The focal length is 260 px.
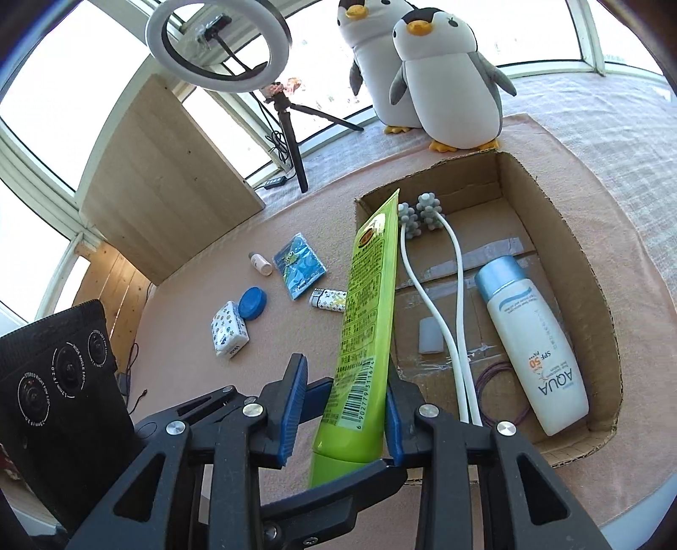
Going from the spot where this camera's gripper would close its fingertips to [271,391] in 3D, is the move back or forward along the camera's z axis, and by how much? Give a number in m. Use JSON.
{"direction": "back", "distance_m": 0.039}

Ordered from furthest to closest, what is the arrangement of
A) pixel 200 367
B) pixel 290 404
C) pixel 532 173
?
1. pixel 200 367
2. pixel 532 173
3. pixel 290 404

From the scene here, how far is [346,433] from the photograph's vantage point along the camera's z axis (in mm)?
90

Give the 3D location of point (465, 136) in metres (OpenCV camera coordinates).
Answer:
(0.165, -0.207, 0.270)

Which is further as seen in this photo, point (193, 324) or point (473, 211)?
point (193, 324)

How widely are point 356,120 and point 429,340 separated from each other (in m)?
0.50

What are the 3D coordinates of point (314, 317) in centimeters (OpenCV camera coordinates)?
(-3.0, 2.8, 30.4)

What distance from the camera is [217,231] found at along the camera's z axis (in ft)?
1.87

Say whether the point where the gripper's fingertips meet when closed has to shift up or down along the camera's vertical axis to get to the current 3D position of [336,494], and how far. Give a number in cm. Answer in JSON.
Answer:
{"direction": "down", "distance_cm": 1.9}

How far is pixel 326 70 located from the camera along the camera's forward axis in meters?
0.40

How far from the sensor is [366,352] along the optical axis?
0.10 m

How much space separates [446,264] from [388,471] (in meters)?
0.21

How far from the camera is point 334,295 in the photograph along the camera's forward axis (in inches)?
11.43

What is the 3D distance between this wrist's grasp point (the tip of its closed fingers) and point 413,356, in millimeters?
111

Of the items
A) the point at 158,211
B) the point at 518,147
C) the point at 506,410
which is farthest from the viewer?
the point at 158,211

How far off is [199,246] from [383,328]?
65.4cm

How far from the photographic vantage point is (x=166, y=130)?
369mm

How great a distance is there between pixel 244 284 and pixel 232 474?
40.0cm

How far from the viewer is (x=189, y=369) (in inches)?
15.96

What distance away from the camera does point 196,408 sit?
0.12 m

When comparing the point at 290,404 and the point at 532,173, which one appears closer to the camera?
the point at 290,404

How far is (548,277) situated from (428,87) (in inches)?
10.03

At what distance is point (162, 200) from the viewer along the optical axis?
19.66 inches

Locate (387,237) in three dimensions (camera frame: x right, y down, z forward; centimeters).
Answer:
(2.3, -2.7, 12.2)

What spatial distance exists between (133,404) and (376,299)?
75.9 cm

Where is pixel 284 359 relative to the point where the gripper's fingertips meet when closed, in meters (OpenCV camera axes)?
(-0.067, 0.041, 0.170)

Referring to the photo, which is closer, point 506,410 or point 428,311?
point 506,410
